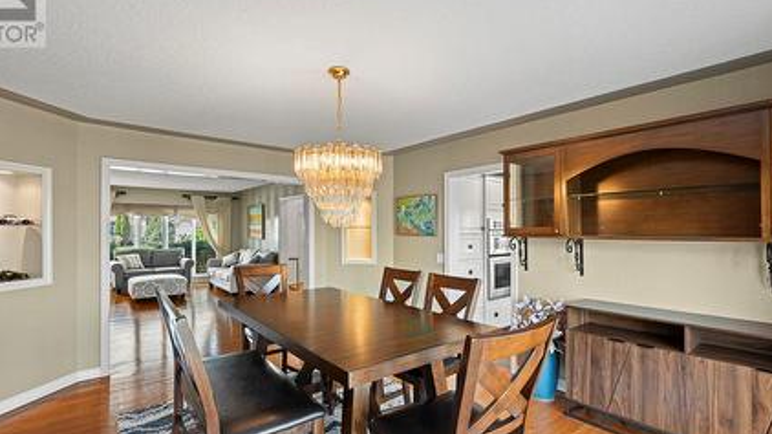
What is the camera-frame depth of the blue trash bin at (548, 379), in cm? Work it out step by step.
Opposite edges: (554, 350), (543, 401)
Physical span parallel to the image plane: about 41.2 cm
Span in the image = sqrt((554 - 543)^2 + (401 - 350)^2) = 52 px
Focal length: about 390 px
Depth = focal length * physical span / span in the image = 390 * 41.2 / 52 = 309.0 cm
